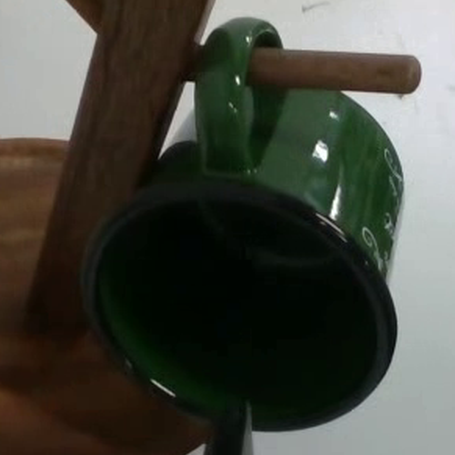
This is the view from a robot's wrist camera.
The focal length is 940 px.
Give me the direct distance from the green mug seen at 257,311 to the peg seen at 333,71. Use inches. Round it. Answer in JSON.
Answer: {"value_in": 5}
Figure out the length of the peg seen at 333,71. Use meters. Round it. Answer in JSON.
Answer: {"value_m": 0.05}
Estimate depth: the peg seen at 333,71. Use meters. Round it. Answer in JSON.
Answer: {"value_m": 0.25}
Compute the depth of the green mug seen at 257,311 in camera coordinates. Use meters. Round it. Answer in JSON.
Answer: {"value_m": 0.34}
